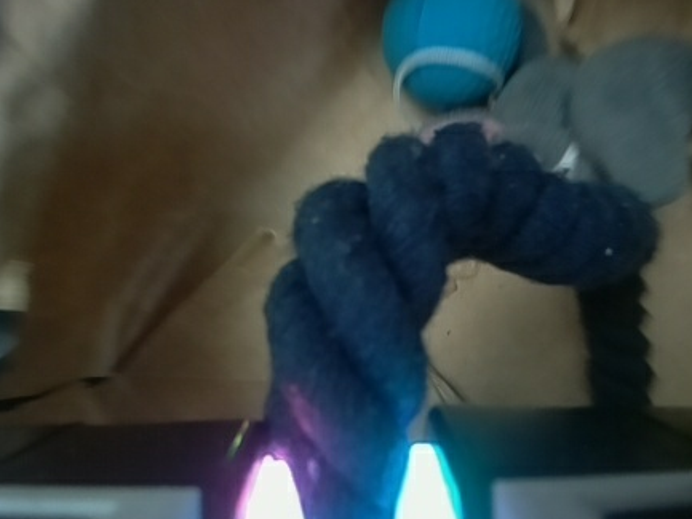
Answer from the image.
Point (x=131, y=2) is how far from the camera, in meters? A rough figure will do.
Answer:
I'd estimate 0.11 m.
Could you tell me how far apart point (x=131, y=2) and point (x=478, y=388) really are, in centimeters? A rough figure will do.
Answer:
Somewhere around 15 cm.
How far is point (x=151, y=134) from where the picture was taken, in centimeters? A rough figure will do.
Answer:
It's about 15 cm away.
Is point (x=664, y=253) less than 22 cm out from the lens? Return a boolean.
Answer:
true
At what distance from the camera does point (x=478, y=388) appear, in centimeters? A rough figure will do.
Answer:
The depth is 17 cm.
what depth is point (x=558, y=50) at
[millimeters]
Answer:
162 mm from the camera.
